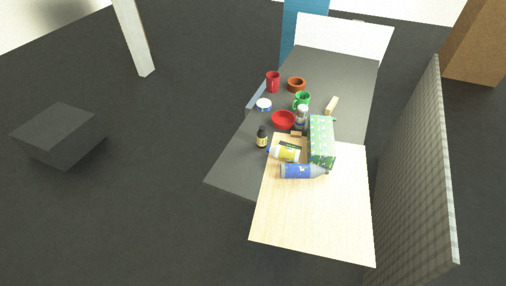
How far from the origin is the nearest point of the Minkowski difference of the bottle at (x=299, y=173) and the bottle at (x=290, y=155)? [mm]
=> 15 mm.
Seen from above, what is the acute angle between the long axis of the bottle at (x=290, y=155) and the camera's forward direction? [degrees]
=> 71°.
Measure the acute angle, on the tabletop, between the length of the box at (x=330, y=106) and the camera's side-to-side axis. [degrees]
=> 58°.
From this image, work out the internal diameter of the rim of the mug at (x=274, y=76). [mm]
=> 74 mm.
